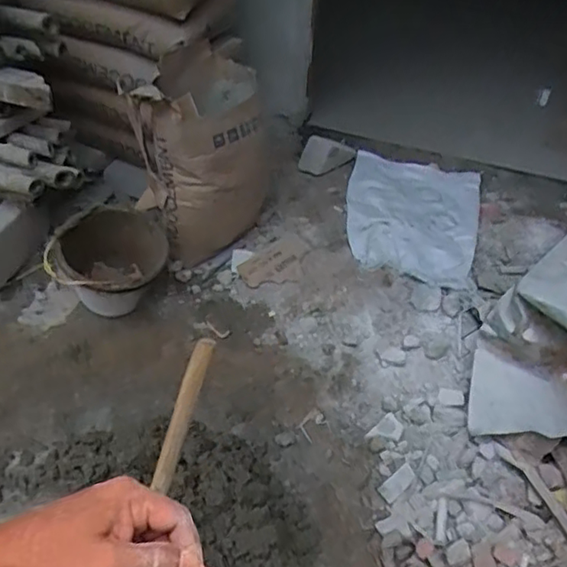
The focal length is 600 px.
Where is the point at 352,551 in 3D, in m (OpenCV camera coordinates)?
(0.147, 0.568, 1.274)

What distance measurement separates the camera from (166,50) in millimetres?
1607

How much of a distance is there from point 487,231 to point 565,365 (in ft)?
2.029

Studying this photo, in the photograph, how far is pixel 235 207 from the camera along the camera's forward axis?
5.462ft

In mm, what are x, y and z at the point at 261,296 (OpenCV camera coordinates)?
(-62, 38, 1709)

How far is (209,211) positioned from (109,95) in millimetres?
453

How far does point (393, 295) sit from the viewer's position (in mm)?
1657

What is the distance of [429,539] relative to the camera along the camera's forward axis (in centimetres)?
127.1

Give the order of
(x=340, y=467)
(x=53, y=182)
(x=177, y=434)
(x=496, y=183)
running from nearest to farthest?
1. (x=177, y=434)
2. (x=340, y=467)
3. (x=53, y=182)
4. (x=496, y=183)

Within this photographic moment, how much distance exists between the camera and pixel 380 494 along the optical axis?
53.85 inches

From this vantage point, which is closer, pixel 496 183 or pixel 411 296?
pixel 411 296

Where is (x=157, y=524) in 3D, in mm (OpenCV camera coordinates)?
(-83, 158, 394)

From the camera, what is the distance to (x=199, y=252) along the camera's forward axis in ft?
5.755

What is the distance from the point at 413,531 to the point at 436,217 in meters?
0.986

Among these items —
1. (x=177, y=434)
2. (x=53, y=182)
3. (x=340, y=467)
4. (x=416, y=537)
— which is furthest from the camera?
(x=53, y=182)

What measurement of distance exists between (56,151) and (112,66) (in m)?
0.293

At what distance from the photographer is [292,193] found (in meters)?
1.912

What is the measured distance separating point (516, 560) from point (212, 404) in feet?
2.487

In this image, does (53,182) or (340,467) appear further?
(53,182)

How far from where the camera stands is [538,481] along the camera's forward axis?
1304 millimetres

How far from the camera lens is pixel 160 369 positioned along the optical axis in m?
1.521

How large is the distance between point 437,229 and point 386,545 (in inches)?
38.02

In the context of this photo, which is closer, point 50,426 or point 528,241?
point 50,426
